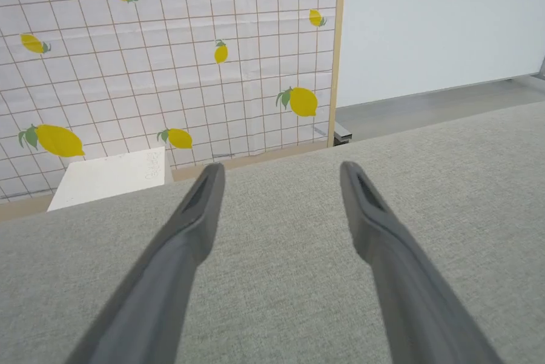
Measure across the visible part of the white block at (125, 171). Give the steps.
True span ~ 23.0 cm
Edges: (58, 187), (166, 162)
Span in pixels = sqrt((166 - 58)**2 + (187 - 162)**2) = 111 px
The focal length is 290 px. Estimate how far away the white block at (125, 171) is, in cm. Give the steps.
Distance from the camera = focal length * true span / span in pixels = 290 * 23.0 / 111 = 60.1 cm
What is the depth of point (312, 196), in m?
0.229
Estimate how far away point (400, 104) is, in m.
1.189
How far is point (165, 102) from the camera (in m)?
0.691
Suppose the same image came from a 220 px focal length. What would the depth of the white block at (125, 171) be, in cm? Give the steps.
Distance from the camera = focal length * true span / span in pixels = 220 * 23.0 / 111 = 45.6 cm
